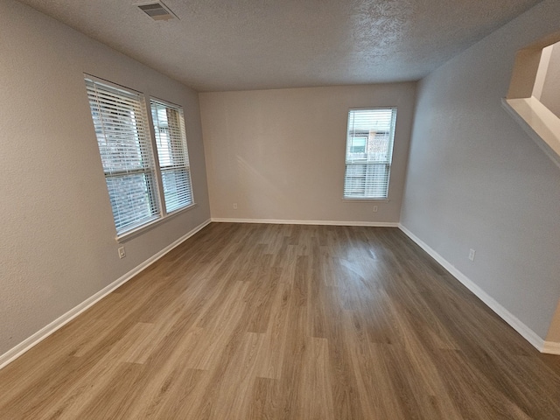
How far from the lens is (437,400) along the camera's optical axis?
1.27 m

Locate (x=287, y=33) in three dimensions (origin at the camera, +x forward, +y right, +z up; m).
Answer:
(2.07, 0.07, 1.67)

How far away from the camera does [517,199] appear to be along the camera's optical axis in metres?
1.82

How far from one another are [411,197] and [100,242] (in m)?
4.42

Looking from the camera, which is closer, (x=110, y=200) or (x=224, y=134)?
(x=110, y=200)

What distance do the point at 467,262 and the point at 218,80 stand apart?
4132mm

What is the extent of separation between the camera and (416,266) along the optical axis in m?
2.79

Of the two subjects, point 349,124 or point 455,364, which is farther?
point 349,124

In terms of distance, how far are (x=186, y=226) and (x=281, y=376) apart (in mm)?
3020

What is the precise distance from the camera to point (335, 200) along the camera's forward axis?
14.3ft

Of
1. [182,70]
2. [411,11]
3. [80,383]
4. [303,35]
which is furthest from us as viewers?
[182,70]

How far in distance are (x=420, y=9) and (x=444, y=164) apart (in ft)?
5.83

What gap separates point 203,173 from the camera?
14.4 feet

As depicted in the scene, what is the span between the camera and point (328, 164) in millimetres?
4184

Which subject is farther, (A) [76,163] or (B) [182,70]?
(B) [182,70]

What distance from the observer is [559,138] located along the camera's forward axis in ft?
5.08

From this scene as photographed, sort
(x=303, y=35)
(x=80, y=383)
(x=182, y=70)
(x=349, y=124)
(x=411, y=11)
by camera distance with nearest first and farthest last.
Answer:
(x=80, y=383) → (x=411, y=11) → (x=303, y=35) → (x=182, y=70) → (x=349, y=124)

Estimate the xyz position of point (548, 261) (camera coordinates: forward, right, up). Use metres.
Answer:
(1.57, 1.93, -0.37)

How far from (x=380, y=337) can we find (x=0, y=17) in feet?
11.6

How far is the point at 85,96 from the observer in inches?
80.7

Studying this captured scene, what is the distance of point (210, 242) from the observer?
11.9 feet

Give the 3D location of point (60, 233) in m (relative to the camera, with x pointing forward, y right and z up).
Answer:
(1.88, -1.88, -0.20)

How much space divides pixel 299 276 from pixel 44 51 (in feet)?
10.0
